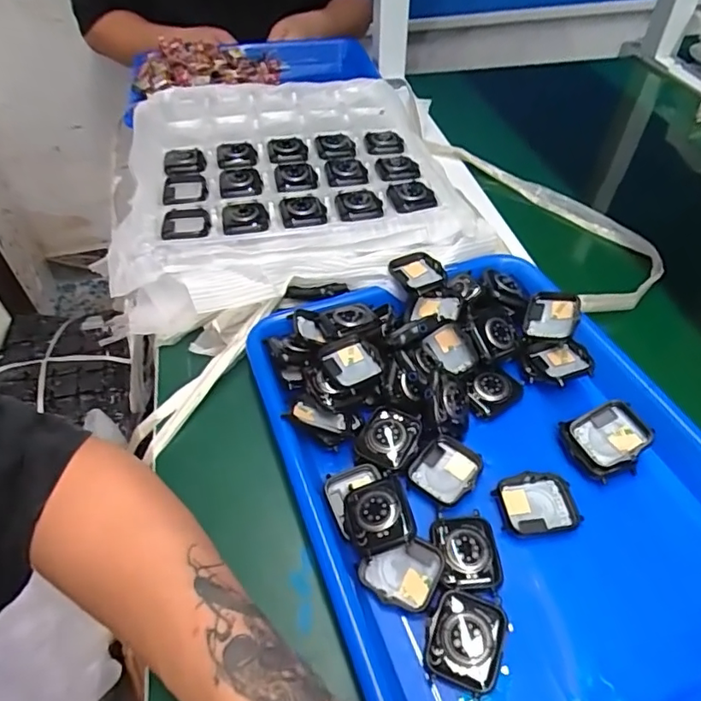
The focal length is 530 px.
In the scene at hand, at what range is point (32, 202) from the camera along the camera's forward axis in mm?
1430

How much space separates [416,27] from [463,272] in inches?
42.06

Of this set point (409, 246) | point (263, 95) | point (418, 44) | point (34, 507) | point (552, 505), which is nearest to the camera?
point (34, 507)

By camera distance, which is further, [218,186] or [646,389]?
[218,186]

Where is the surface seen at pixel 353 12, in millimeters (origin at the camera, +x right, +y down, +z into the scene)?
(6, -653, 1030)

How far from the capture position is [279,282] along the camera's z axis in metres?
0.428

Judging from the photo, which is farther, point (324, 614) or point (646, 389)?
point (646, 389)

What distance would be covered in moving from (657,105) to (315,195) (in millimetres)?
687

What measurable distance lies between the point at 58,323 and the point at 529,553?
1.126m

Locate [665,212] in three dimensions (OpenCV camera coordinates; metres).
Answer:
(0.533, -0.233, 0.902)

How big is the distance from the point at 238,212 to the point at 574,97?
739 mm

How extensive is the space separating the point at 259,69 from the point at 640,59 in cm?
58.6

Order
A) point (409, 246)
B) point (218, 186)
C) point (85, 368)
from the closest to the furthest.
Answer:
point (409, 246) → point (218, 186) → point (85, 368)

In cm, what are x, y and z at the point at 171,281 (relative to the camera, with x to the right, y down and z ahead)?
(-14.3, -5.5, 42.6)

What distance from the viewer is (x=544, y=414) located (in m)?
0.373

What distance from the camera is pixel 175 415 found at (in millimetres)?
382

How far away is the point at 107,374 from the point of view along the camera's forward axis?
42.85 inches

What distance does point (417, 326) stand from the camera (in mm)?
370

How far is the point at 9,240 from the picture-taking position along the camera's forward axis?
1.358 meters

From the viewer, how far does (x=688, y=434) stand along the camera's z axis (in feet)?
1.089

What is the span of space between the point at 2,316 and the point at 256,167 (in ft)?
3.452

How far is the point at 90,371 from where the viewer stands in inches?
43.09

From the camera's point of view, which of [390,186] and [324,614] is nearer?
[324,614]
